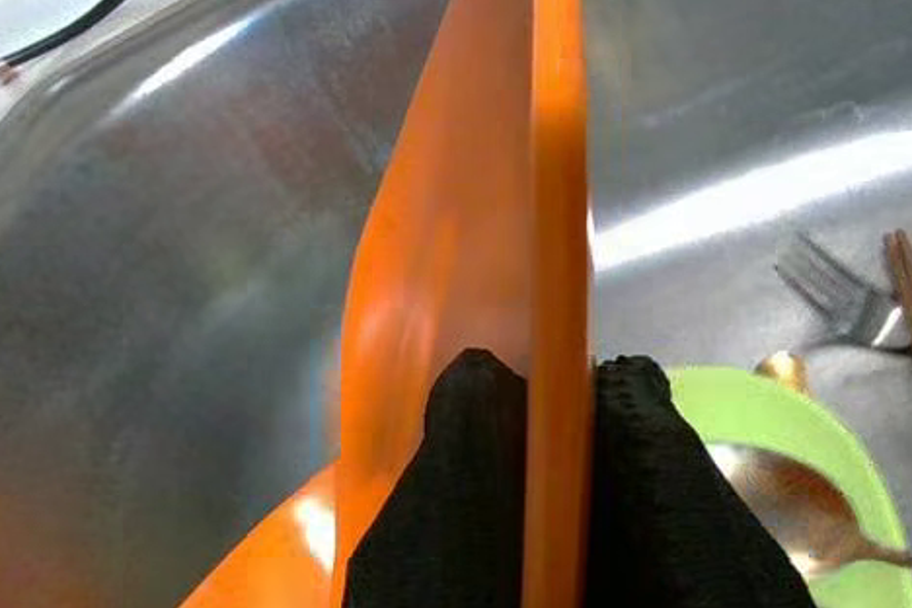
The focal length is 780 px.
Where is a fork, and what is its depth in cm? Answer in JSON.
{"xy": [862, 314], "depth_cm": 28.6}
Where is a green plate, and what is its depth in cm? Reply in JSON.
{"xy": [733, 406], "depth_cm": 25.9}
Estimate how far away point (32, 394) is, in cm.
25.0
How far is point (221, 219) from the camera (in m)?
0.31
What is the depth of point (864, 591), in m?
0.21
